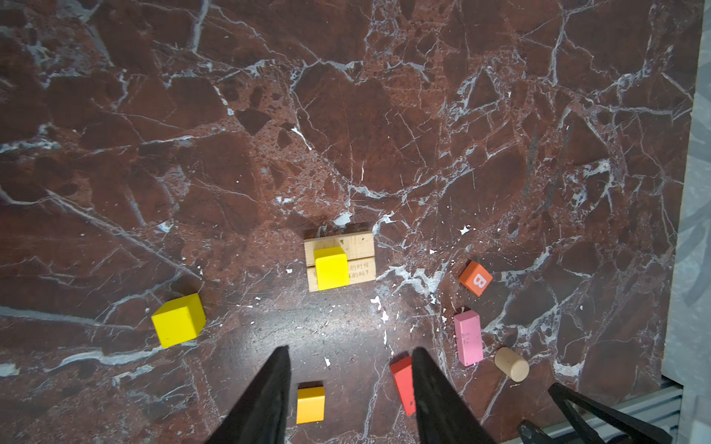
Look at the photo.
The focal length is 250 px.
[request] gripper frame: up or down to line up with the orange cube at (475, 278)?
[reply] Down
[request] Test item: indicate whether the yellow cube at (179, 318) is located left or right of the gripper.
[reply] Left
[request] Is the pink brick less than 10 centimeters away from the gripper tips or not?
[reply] No
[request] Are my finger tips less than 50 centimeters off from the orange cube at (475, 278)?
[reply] Yes
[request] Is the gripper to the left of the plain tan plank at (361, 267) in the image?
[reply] Yes
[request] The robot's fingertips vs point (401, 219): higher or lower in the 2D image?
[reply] Lower
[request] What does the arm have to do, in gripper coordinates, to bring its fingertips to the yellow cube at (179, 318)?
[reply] Left 15.6 centimeters, down 8.6 centimeters, forward 10.5 centimeters
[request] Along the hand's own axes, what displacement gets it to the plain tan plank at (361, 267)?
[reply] Right 1.1 centimeters, down 7.8 centimeters, forward 16.4 centimeters
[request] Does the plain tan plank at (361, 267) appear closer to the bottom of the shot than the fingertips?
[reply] No
